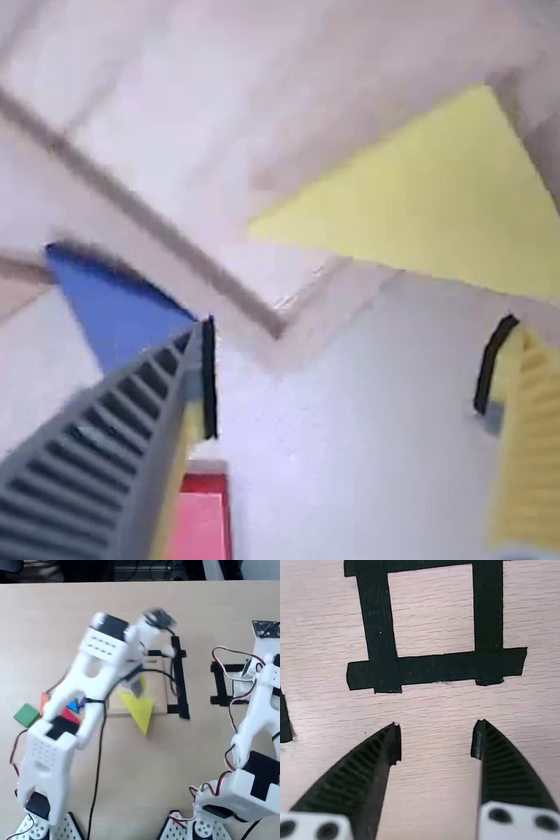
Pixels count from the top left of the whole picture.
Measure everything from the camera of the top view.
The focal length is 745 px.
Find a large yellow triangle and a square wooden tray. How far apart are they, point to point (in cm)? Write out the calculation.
Large yellow triangle: at (439, 202), depth ~ 18.8 cm
Square wooden tray: at (242, 30), depth ~ 18.2 cm
Offset in the image plane ~ 6.5 cm
Depth offset = 18.8 - 18.2 = 0.6 cm
Total distance = sqrt(offset in the image plane**2 + depth offset**2) = sqrt(6.5**2 + 0.6**2) = 6.5 cm
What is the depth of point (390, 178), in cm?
18.7
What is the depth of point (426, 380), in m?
0.220
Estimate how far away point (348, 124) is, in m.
0.190
